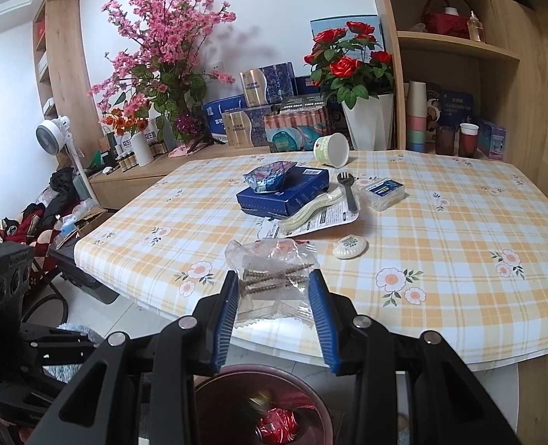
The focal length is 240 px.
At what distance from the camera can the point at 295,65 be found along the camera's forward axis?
891 millimetres

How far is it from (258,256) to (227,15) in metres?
1.01

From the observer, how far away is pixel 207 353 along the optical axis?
2.71 inches

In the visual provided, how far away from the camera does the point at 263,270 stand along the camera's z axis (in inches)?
4.88

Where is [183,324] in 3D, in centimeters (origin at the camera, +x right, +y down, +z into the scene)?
(-3.3, 3.7, 7.7)

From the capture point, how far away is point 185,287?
1.048ft

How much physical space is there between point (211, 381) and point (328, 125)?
76.5cm

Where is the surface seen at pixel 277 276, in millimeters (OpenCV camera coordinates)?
(2, 28, 123)

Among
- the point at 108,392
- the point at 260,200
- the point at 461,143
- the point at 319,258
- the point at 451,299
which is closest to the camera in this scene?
the point at 108,392

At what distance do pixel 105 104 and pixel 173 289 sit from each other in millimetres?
1001

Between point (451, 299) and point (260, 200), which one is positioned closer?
point (451, 299)

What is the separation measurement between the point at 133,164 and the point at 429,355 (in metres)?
1.58

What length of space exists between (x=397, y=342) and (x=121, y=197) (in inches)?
63.28

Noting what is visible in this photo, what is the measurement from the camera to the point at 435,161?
0.53 m

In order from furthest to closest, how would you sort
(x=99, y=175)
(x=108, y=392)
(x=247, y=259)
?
(x=99, y=175), (x=247, y=259), (x=108, y=392)

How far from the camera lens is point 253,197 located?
0.41 m

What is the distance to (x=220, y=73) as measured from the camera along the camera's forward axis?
3.073 ft

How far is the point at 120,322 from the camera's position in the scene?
0.86m

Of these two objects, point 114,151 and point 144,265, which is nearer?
point 144,265

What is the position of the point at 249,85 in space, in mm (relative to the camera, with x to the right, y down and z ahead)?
(-100, -551, 856)

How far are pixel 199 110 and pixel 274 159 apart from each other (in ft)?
2.08

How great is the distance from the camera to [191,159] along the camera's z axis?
1.06 metres

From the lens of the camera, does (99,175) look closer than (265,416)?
No
